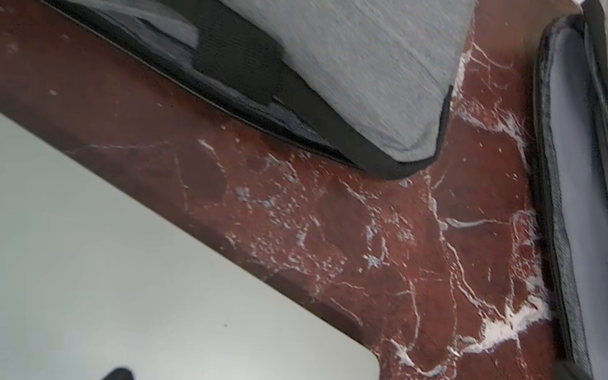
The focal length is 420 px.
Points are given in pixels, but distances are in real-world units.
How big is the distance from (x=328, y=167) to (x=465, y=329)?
0.419 feet

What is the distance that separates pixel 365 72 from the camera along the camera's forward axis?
0.683 feet

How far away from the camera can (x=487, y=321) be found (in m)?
0.264

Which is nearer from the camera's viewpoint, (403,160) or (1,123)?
(1,123)

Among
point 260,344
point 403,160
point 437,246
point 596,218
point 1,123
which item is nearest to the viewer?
point 1,123

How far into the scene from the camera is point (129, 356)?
171 millimetres

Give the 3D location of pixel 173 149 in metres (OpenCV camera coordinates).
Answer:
(-0.058, -0.018, 0.196)

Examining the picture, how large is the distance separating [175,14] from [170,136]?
0.053 meters

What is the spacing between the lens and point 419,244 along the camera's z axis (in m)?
0.248

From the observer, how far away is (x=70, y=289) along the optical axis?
6.53 inches

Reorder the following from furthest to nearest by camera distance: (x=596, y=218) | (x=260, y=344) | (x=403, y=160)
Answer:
(x=596, y=218)
(x=403, y=160)
(x=260, y=344)

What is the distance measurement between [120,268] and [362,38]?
0.489 ft

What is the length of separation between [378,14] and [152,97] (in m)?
0.124

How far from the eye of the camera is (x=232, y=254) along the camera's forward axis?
20.2cm

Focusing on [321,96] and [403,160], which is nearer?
[321,96]

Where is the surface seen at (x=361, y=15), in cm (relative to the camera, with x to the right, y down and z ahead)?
(3.2, -8.8, 21.3)

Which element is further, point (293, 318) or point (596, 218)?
point (596, 218)

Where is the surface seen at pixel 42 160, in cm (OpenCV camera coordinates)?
(-9.7, -1.2, 16.7)

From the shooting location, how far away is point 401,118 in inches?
8.58

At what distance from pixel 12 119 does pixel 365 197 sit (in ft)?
0.540

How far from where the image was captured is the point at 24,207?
6.42 inches

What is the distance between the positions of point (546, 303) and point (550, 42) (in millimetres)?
181

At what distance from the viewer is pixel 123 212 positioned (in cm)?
17.5
